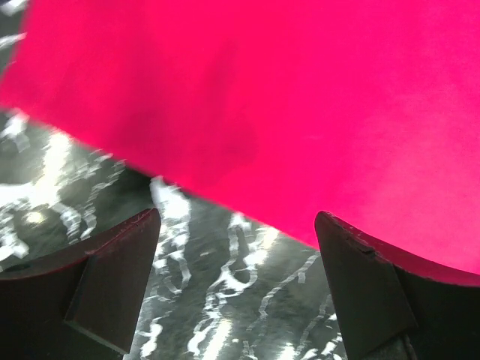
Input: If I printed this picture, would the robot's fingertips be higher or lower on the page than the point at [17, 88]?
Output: lower
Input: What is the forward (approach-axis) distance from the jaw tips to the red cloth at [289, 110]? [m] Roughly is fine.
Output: 0.07
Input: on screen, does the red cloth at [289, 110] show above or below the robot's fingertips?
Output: above
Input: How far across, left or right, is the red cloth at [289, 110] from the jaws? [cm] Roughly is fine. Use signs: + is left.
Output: -3
